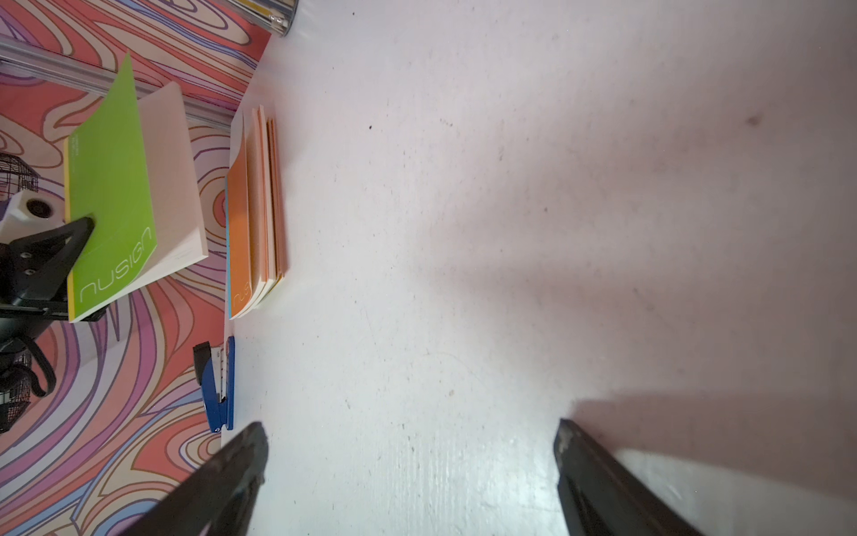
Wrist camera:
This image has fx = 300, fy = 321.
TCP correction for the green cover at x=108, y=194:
Left by 30.5 centimetres / up by 1.7 centimetres
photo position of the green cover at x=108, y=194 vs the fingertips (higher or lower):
Higher
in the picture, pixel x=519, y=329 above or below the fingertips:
Above
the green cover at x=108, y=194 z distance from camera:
29.3 centimetres
